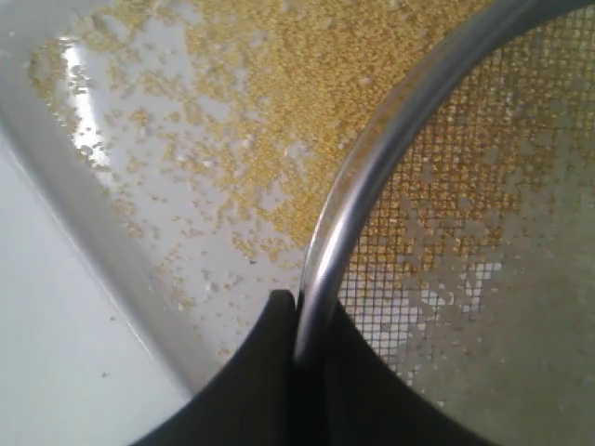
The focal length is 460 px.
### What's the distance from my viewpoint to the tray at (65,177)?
0.174 m

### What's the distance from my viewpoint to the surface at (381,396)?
0.071 m

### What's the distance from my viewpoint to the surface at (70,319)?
0.191 m

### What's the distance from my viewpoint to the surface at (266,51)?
0.172 m

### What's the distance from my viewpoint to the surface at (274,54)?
0.172 m

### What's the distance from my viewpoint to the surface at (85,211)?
0.178 m

